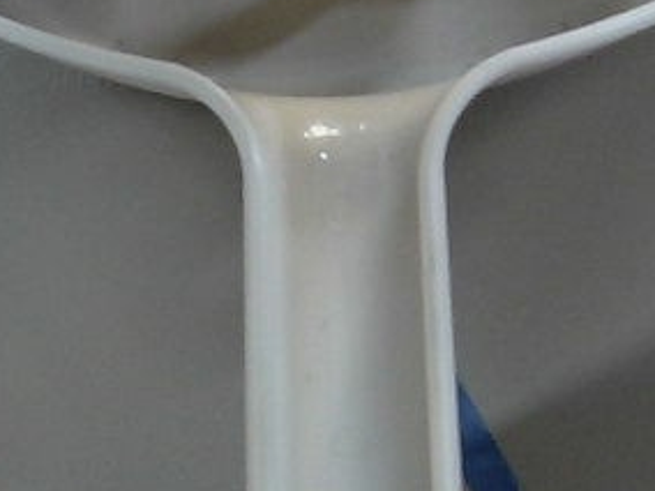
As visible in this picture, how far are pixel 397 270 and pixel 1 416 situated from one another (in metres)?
0.117

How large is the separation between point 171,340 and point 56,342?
1.02 inches

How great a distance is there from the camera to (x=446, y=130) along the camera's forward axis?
17.0cm

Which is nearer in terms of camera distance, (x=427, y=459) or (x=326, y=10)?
(x=427, y=459)

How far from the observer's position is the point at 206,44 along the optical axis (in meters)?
0.221

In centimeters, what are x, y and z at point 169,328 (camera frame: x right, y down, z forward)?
(-3.5, 1.8, 23.5)

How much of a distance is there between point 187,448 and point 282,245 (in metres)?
0.091

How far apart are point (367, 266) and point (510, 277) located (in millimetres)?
82

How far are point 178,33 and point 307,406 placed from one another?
98mm

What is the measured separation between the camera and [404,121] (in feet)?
0.538

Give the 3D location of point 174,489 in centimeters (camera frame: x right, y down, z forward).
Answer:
(-3.4, 5.4, 23.3)

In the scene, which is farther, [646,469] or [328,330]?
[646,469]

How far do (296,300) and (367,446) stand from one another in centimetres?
2.4

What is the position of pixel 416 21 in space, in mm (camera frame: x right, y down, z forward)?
(18, -45, 221)

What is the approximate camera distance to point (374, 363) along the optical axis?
0.157 metres

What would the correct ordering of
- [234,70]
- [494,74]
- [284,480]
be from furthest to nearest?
[234,70]
[494,74]
[284,480]

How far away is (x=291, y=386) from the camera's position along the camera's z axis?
155mm

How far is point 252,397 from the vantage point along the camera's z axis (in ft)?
0.497

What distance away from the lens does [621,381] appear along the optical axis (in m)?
0.233

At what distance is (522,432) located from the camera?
0.232m

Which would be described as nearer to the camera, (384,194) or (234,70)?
(384,194)

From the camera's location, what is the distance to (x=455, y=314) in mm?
234

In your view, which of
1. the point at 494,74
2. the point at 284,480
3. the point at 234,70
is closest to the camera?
the point at 284,480
